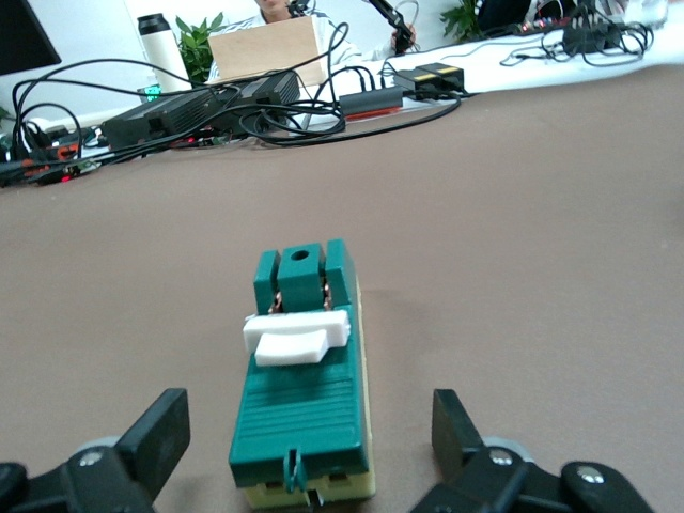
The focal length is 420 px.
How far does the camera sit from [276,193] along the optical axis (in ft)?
1.311

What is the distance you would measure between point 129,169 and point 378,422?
563mm

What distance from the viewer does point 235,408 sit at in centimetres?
18.6

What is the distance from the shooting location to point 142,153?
2.034 ft

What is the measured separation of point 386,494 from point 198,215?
0.317 metres

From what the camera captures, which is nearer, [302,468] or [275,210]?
[302,468]

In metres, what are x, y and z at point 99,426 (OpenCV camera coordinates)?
(-0.114, 0.077, 0.191)

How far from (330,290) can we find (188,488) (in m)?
0.095

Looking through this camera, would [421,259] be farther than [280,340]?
Yes

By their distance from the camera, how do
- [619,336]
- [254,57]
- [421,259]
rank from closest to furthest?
[619,336]
[421,259]
[254,57]

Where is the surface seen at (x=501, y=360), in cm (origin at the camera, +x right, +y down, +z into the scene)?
(6.9, 4.4, 18.1)

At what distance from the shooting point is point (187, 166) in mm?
543

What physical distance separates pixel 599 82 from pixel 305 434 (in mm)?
594

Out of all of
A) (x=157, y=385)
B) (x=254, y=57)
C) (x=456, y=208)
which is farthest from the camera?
(x=254, y=57)

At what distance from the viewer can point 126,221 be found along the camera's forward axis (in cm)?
41.0

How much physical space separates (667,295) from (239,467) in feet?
0.670

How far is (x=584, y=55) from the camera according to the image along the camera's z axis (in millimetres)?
683

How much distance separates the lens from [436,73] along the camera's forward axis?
677 mm

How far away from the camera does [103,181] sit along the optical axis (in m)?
0.556

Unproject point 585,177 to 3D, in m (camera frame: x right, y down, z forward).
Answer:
(0.184, -0.064, 0.314)

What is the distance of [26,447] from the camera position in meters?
0.188

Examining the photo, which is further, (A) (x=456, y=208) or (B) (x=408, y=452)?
(A) (x=456, y=208)

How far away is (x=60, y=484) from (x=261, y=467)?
5.4 cm
